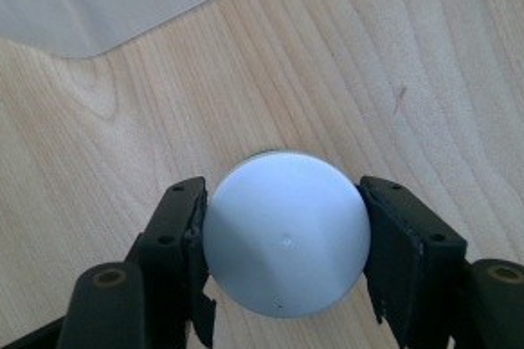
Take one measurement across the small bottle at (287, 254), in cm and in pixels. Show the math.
Actual span ≈ 3.9 cm
Edge pixels: (287, 152), (287, 317)
Span in pixels = 317 − 152 = 165 px
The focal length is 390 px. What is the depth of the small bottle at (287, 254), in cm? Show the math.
Distance from the camera = focal length × actual span ÷ span in pixels = 390 × 3.9 ÷ 165 = 9.2 cm
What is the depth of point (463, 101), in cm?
14.2
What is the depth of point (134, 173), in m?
0.150
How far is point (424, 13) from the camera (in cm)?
13.9
